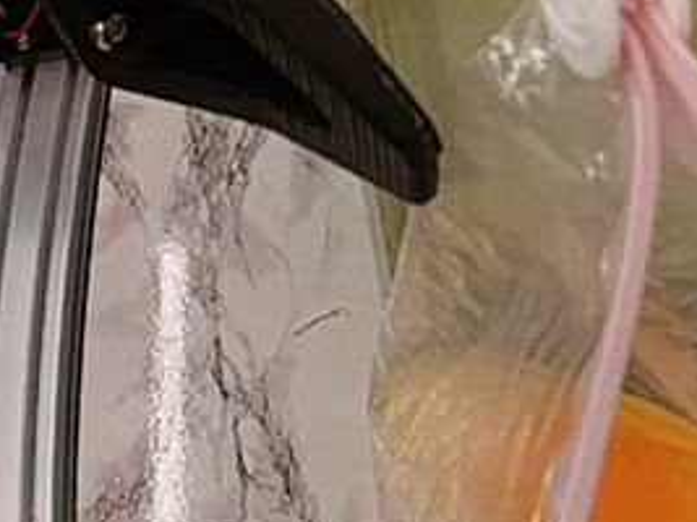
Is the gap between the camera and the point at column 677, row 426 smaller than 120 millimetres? No
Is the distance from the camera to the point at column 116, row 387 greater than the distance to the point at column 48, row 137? No
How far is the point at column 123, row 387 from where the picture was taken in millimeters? Roughly 427 millimetres.
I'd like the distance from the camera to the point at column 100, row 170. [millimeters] I'd say 479 millimetres.
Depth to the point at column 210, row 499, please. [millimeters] Roughly 401 millimetres from the viewpoint.
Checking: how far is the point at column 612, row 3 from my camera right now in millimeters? I'd estimate 75 millimetres.
